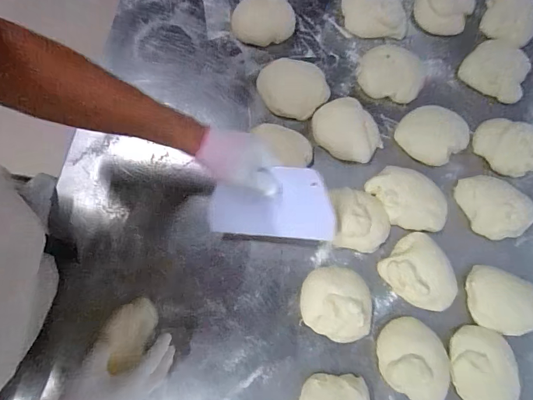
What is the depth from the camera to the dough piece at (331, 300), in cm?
54.6
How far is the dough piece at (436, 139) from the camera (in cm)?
60.7
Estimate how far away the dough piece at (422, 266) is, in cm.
56.2
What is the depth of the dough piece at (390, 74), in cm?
62.5
